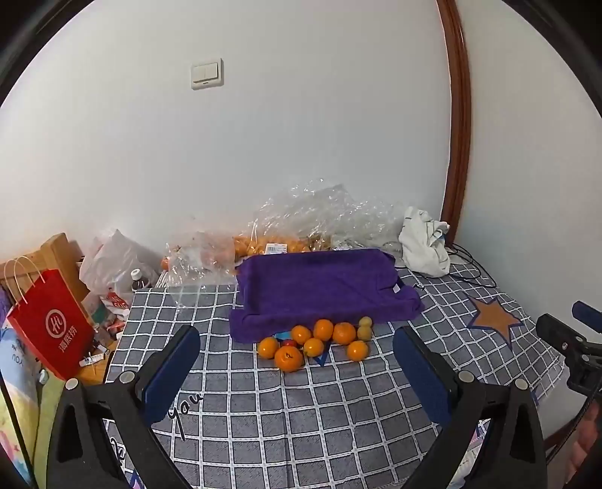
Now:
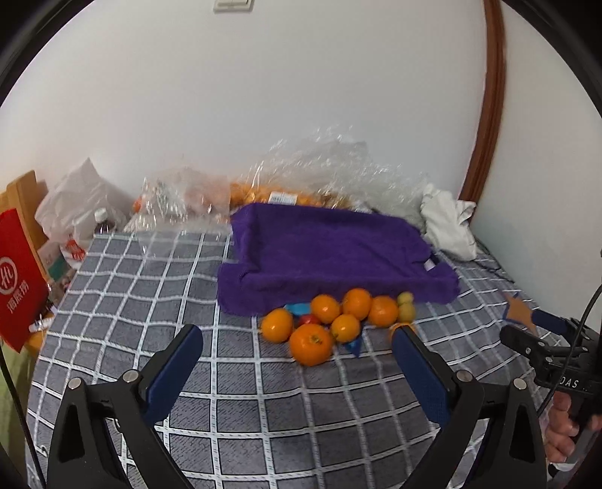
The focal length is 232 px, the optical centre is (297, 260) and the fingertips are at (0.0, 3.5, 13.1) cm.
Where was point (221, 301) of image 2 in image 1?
[233, 335]
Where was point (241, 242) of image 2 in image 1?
[244, 292]
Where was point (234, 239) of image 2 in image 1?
[239, 289]
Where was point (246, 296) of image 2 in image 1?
[248, 331]
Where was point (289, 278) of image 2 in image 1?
[278, 316]
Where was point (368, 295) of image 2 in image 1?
[330, 323]
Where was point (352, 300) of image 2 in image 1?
[318, 327]
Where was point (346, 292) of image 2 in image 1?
[315, 322]
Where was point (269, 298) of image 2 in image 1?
[265, 330]
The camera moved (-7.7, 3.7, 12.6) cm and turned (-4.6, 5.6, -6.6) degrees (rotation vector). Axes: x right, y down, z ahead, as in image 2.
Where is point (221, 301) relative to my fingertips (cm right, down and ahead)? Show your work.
In image 1: (233, 335)
Lens distortion: too large to triangulate
Depth ≈ 25.2 cm
Right of the camera ≈ -8.6 cm
Down from the camera ≈ 4.7 cm
From the fingertips = (right, down, depth) - fingertips = (-8.6, 4.7, 25.2) - (0.0, 3.5, 13.1) = (-8.6, 1.2, 12.1) cm
Would the fingertips close on that exact spot? no
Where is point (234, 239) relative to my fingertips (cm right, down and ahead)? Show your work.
In image 1: (239, 289)
Lens distortion: small
With the camera's turn undone = (239, 289) rotated by (4.6, -5.6, 6.6) degrees = (213, 263)
Shift in y = 263 - 239 = 24 px
Pixels from centre = 263 - 260 = 3 px
Depth = (focal length * move down - pixels from centre * move ahead) / shift = (232 * 3.7 - 3 * 12.6) / 24 = (858.4 - 37.8) / 24 = 820.6 / 24 = 34.2 cm
Right of the camera ≈ -9.6 cm
Down from the camera ≈ -3.3 cm
From the fingertips = (right, down, depth) - fingertips = (-9.6, -3.3, 34.2) - (0.0, 3.5, 13.1) = (-9.6, -6.8, 21.1) cm
Would the fingertips close on that exact spot? no
